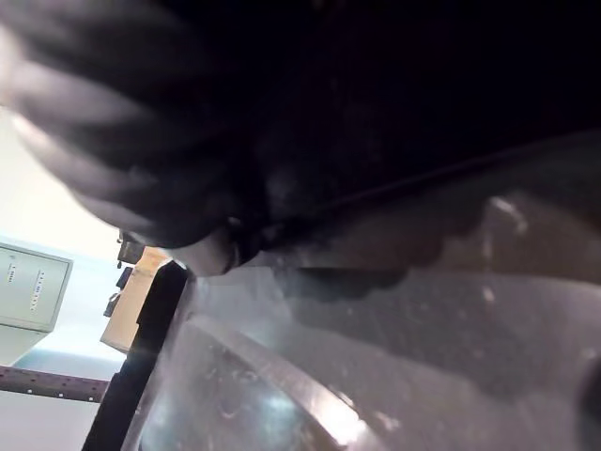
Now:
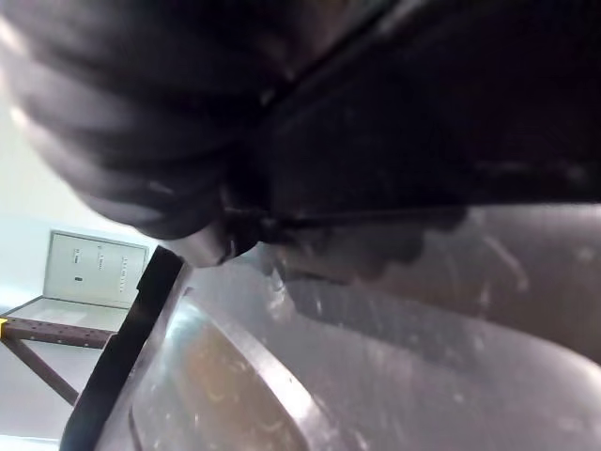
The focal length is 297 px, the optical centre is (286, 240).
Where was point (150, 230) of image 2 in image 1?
on the gripper
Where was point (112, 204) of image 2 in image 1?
on the gripper
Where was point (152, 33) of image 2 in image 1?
on the gripper
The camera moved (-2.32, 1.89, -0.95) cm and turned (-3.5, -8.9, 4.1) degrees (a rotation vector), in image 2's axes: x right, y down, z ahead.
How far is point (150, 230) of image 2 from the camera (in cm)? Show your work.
Same point in image 1: it moves with the camera, so can't triangulate
Estimated depth ≈ 9.5 cm
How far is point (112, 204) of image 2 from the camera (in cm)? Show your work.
Same point in image 1: it moves with the camera, so can't triangulate
Estimated depth ≈ 8.3 cm
